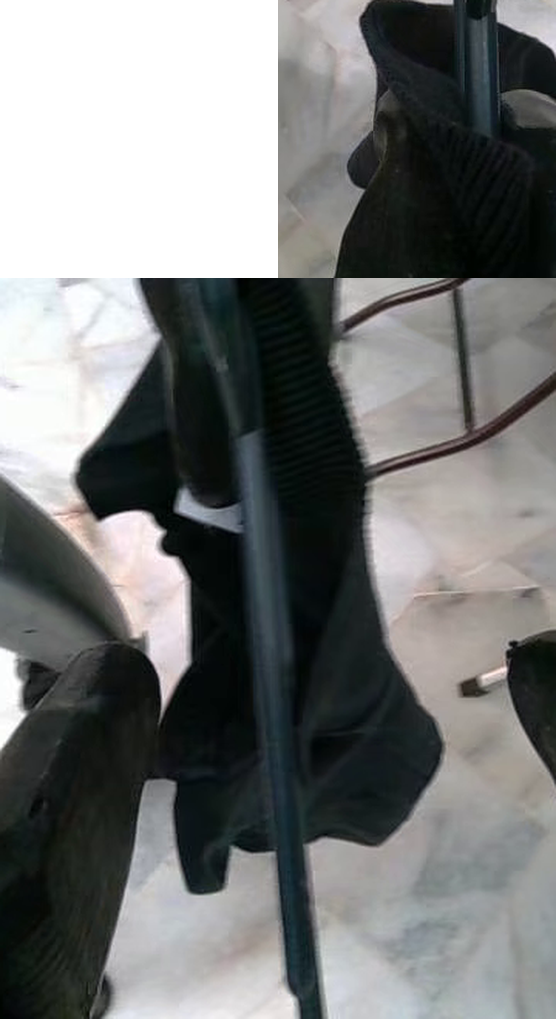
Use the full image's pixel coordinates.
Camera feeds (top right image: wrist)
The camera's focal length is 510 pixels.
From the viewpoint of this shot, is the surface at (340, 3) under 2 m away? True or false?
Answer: true
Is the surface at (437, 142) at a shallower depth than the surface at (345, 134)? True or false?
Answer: true
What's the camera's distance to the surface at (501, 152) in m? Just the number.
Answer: 0.06
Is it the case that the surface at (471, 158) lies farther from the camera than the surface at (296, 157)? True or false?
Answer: false
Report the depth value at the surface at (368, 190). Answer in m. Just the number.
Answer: 0.07
